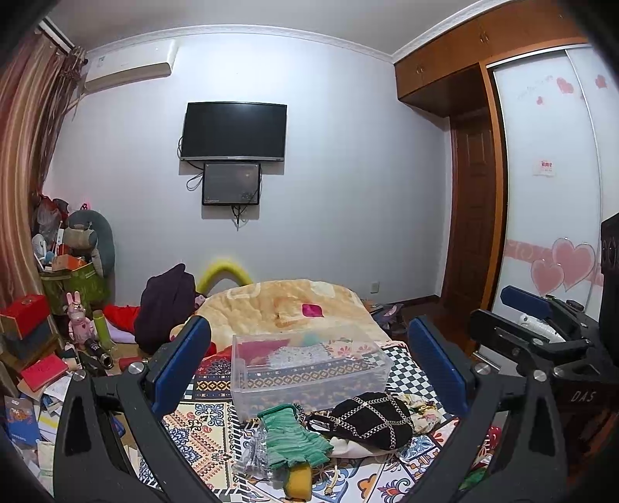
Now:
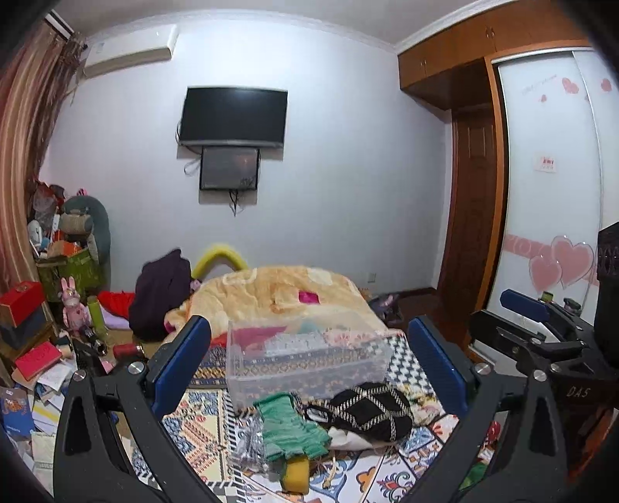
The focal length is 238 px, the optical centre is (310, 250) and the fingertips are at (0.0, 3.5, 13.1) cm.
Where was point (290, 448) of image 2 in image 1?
[293, 456]
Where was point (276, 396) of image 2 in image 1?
[280, 407]
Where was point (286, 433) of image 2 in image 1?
[288, 443]
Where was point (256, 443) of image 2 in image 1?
[260, 452]
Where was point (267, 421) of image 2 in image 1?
[270, 431]
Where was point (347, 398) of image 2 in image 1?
[349, 408]
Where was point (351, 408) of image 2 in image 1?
[351, 417]
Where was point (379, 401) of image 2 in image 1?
[379, 410]
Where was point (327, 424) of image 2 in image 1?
[329, 434]
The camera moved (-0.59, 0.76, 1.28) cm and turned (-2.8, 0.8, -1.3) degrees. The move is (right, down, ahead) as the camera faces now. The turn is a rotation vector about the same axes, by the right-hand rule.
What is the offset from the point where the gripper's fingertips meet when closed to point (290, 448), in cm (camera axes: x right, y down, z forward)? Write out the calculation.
Match in image 1: (293, 456)
Lens distortion: too large to triangulate
Depth ~ 19.6 cm
Right of the camera ~ -2.2 cm
Down from the camera ~ 22.1 cm
Offset = (right, down, depth) - fingertips = (-2.2, 22.1, 19.6) - (0.0, 3.5, 13.1) = (-2.2, 18.6, 6.5) cm
Would the fingertips close on that exact spot? no
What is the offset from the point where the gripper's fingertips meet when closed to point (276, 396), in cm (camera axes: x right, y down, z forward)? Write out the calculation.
Match in image 1: (280, 407)
Lens distortion: too large to triangulate
Depth ~ 28.2 cm
Right of the camera ~ -4.6 cm
Down from the camera ~ 20.1 cm
Offset = (right, down, depth) - fingertips = (-4.6, 20.1, 28.2) - (0.0, 3.5, 13.1) = (-4.6, 16.6, 15.1) cm
Would the fingertips close on that exact spot? no
